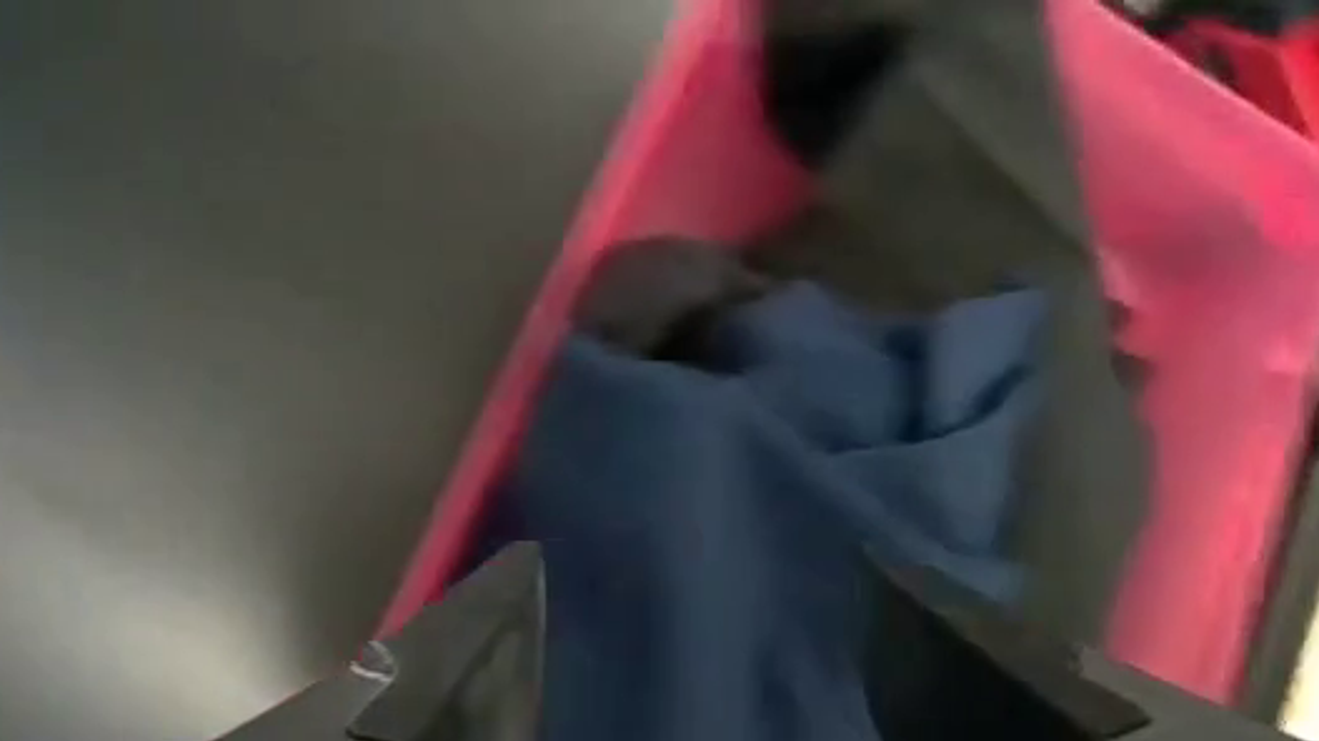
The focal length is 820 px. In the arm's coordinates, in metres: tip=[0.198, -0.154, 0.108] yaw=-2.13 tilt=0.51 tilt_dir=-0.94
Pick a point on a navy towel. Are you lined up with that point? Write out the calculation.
Navy towel: pixel (719, 501)
Where the gripper would land: (669, 572)
Offset right in the picture ≈ 0.009 m
Offset up in the picture ≈ 0.013 m
Picture right, in the arm's axes = (cos(yaw), sin(yaw)) = (cos(-2.13), sin(-2.13)) = (-0.531, -0.848)
Picture up, in the arm's axes = (-sin(yaw), cos(yaw)) = (0.848, -0.531)
Move = offset right × picture right + offset up × picture up = 0.009 × (-0.531, -0.848) + 0.013 × (0.848, -0.531) = (0.006, -0.015) m
Target = tip + move = (0.198, -0.154) + (0.006, -0.015) = (0.204, -0.169) m
Length of the move = √(0.006² + (-0.015)²) = 0.016 m
Lined up (within 0.02 m)? 0.016 < 0.02, so yes
